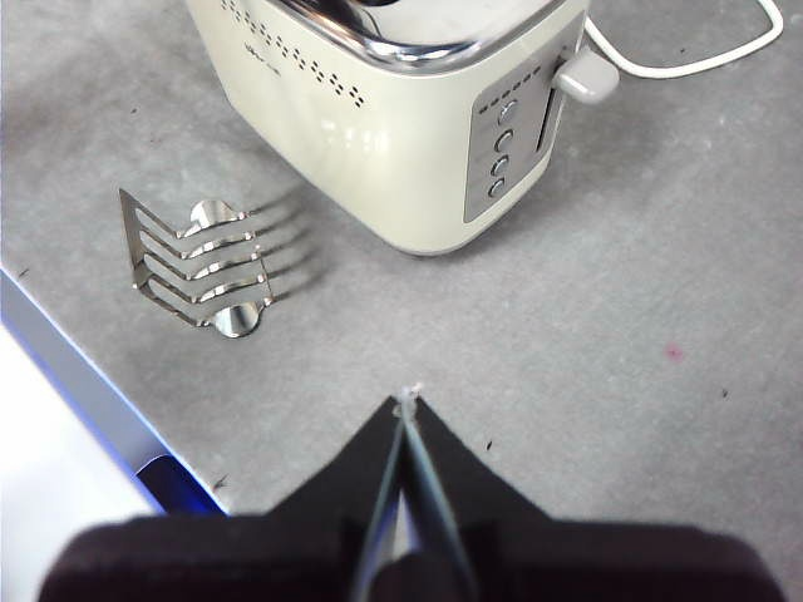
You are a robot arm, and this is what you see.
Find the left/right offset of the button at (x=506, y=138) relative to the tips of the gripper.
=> Measured sideways from the fingers, the position of the button at (x=506, y=138) is 53 mm to the right.
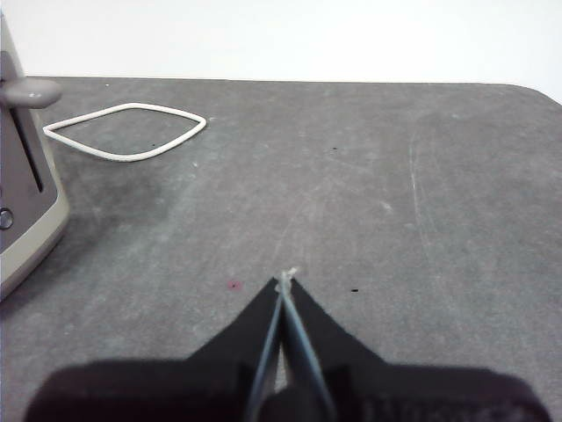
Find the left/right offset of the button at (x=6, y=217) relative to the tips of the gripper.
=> Measured sideways from the fingers, the position of the button at (x=6, y=217) is 182 mm to the left.
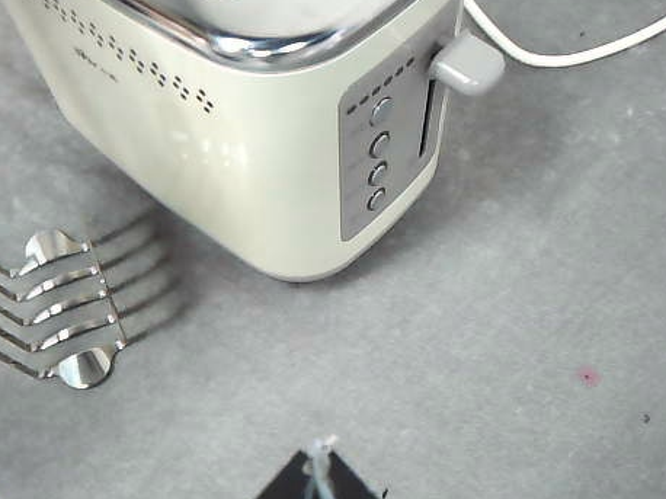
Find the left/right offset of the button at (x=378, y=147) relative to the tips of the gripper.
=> Measured sideways from the fingers, the position of the button at (x=378, y=147) is 27 mm to the right.
